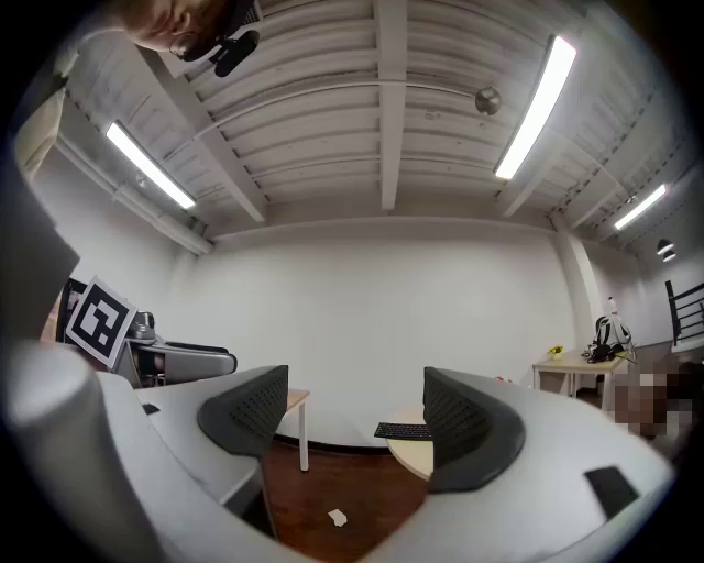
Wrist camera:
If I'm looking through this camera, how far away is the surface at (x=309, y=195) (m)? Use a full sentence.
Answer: The depth of the surface at (x=309, y=195) is 2.04 meters.
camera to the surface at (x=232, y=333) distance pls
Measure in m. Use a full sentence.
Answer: From the viewpoint of this photo, the surface at (x=232, y=333) is 1.68 meters away.
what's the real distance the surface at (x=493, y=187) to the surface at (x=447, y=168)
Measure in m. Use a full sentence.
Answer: The segment joining the surface at (x=493, y=187) and the surface at (x=447, y=168) has a length of 0.81 meters.
